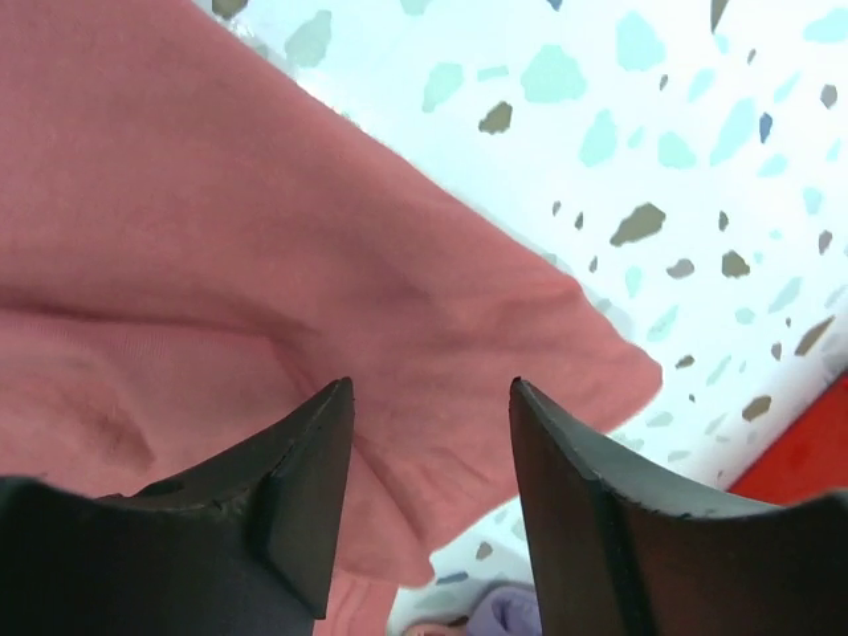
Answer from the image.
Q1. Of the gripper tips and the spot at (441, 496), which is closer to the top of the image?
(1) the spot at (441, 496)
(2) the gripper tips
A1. (2)

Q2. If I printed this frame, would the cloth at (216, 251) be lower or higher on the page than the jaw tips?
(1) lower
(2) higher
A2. (2)

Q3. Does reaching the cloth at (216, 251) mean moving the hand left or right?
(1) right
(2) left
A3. (2)

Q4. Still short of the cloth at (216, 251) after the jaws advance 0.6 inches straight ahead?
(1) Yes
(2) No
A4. (1)

